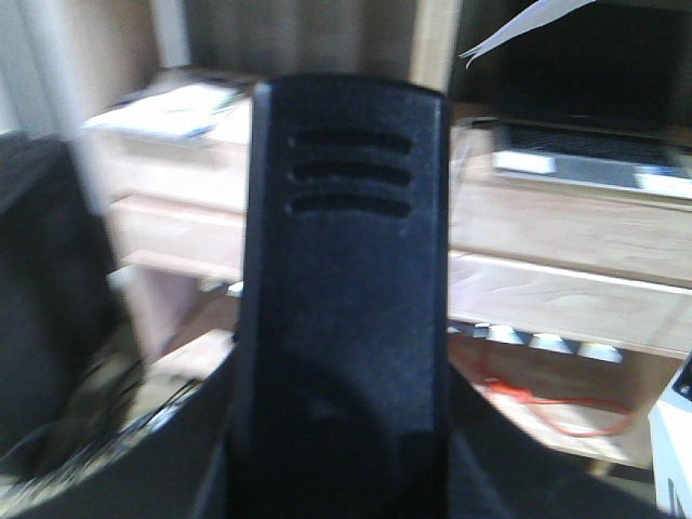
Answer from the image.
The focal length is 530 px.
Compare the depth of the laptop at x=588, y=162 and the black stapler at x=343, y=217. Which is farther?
the laptop
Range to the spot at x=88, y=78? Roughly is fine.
0.92 m
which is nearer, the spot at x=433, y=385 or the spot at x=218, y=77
the spot at x=433, y=385
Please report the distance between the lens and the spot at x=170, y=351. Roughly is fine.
1.39 m
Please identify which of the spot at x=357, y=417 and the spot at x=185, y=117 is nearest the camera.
the spot at x=357, y=417
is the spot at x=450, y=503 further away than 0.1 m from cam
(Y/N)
N
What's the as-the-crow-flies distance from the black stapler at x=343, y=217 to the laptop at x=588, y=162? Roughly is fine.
0.88 m
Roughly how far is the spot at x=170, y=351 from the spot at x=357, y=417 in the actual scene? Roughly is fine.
1.40 m
